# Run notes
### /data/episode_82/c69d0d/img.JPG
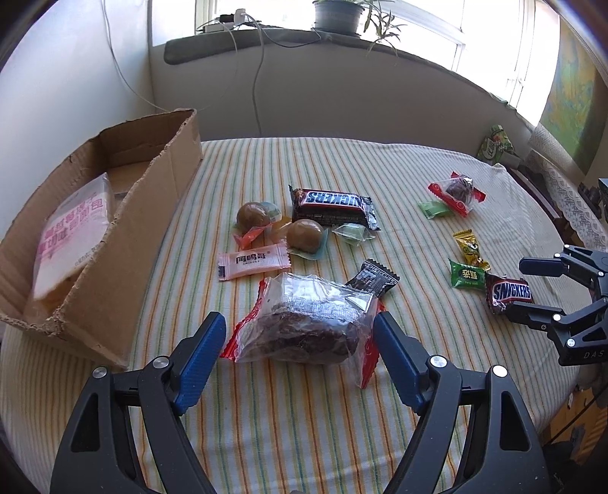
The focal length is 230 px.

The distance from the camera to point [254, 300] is 5.5 inches.
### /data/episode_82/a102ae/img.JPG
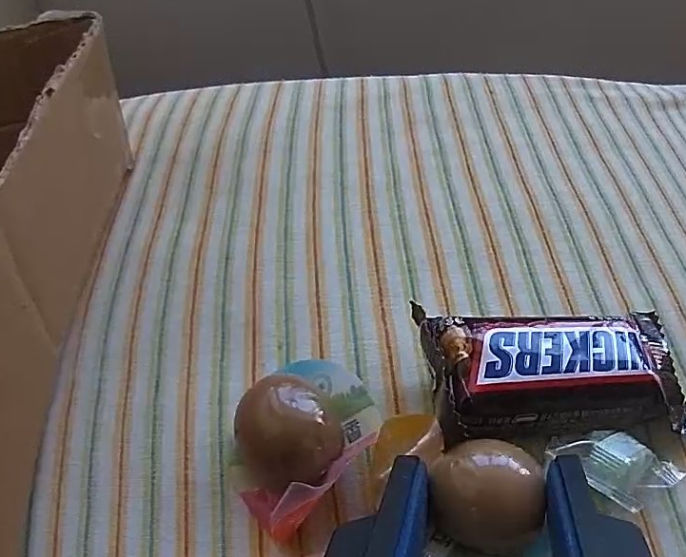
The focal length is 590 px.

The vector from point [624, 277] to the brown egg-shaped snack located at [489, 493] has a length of 3.9 inches.
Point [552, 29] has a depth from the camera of 22.3 inches.
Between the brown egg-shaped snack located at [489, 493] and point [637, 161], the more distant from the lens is point [637, 161].
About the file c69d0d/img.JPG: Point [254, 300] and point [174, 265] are 2.6 inches apart.
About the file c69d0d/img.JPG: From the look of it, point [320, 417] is 3.8 inches from the camera.
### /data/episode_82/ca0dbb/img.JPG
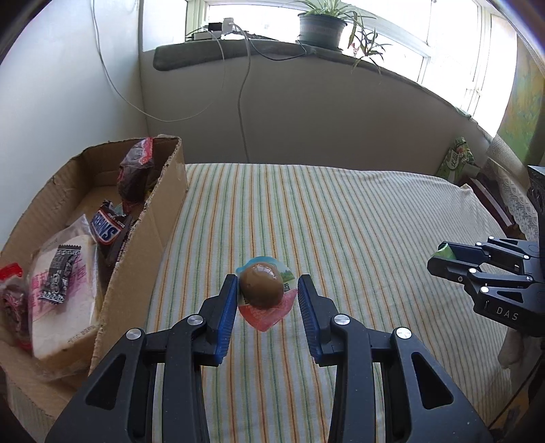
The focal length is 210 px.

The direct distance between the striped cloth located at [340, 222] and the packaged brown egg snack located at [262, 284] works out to 5.4 inches.
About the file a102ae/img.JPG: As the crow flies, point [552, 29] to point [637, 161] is 16.9 inches.
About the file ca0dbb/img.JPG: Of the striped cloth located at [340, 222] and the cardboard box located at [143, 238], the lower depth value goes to the cardboard box.
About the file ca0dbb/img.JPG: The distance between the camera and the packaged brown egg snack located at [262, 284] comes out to 4.3 inches.
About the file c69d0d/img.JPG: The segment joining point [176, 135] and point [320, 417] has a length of 8.7 inches.
